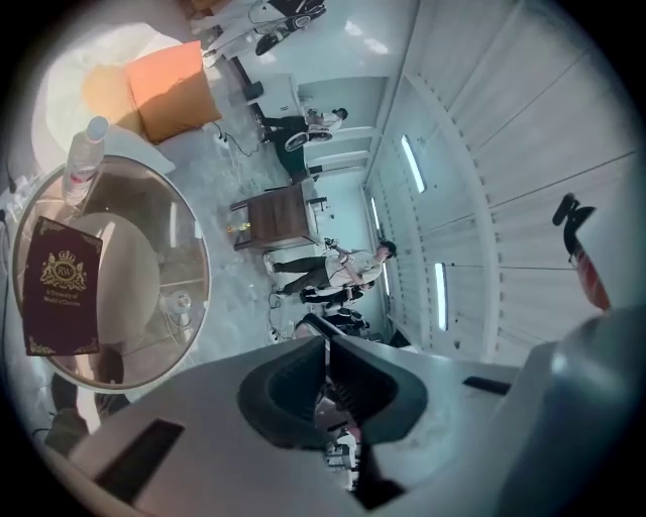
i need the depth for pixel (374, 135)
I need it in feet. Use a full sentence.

Pixel (374, 135) is at a depth of 11.2 feet.

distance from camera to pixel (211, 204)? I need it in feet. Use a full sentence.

Looking through the camera, pixel (211, 204) is about 3.5 feet away.

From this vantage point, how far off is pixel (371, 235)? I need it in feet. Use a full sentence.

From the look of it, pixel (371, 235) is 14.5 feet from the camera.

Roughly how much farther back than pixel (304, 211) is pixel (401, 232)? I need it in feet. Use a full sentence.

Pixel (401, 232) sits deeper in the scene than pixel (304, 211), by 8.9 feet.

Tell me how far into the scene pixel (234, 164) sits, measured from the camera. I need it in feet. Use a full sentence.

The depth of pixel (234, 164) is 4.7 feet.

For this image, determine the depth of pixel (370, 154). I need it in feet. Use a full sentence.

The image puts pixel (370, 154) at a depth of 13.8 feet.

